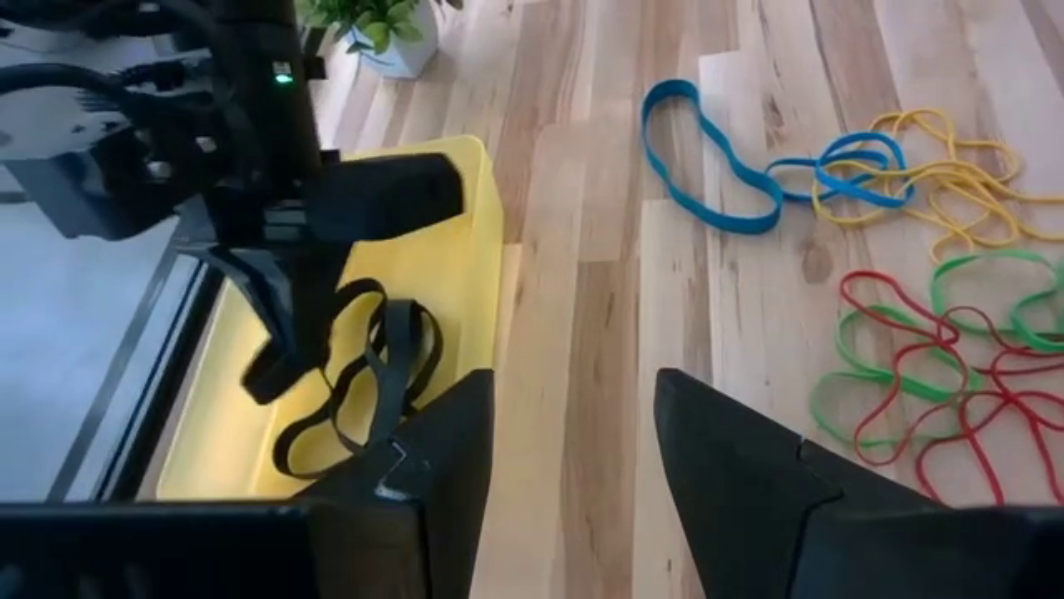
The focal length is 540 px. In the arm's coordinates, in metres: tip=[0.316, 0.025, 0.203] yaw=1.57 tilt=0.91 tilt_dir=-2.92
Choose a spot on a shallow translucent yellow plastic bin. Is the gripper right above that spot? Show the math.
Shallow translucent yellow plastic bin: at (438, 265)
Going straight down, the gripper lands at: (669, 535)
Gap right in the picture ≈ -0.149 m
Gap up in the picture ≈ 0.199 m
Picture right, in the arm's axes = (cos(yaw), sin(yaw)) = (cos(1.57), sin(1.57)) = (0.001, 1.000)
Picture up, in the arm's axes = (-sin(yaw), cos(yaw)) = (-1.000, 0.001)
Move = gap right * picture right + gap up * picture up = -0.149 * (0.001, 1.000) + 0.199 * (-1.000, 0.001) = (-0.199, -0.149) m
Goal = tip + move = (0.316, 0.025) + (-0.199, -0.149) = (0.117, -0.124) m
Distance to move = sqrt((-0.199)^2 + (-0.149)^2) = 0.249 m
Lined up (within 0.02 m)? 0.249 >= 0.02, so no
